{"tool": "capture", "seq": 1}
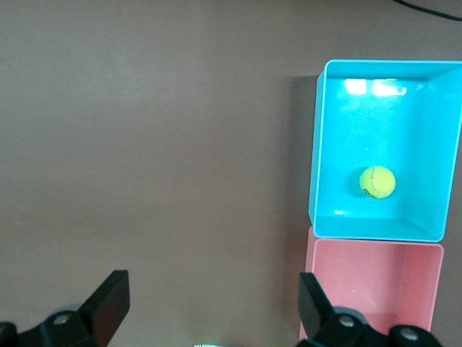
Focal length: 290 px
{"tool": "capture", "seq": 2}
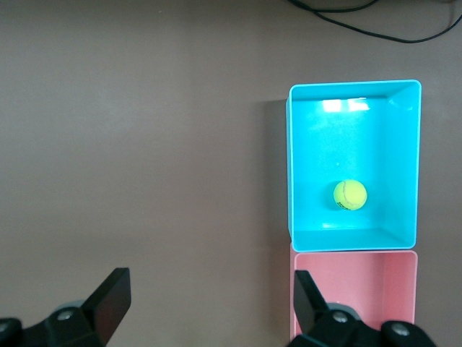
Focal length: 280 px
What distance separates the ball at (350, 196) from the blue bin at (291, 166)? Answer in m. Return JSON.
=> {"result_m": 0.150}
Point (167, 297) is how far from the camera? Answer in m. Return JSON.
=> {"result_m": 0.682}
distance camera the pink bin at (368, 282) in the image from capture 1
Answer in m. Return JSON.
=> {"result_m": 0.665}
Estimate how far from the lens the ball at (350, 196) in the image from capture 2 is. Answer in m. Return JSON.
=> {"result_m": 0.585}
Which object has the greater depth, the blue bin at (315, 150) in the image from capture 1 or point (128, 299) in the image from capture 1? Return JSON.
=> {"result": "blue bin at (315, 150) in the image from capture 1"}
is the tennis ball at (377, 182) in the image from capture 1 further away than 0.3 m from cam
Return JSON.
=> {"result": true}
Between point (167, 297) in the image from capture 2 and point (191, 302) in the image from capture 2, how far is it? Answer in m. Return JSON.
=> {"result_m": 0.060}
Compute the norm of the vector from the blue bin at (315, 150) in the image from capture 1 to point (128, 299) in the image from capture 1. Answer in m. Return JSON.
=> {"result_m": 0.491}
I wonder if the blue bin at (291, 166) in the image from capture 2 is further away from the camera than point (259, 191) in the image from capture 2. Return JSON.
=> {"result": false}
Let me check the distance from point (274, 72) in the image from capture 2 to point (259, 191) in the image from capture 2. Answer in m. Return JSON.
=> {"result_m": 0.268}
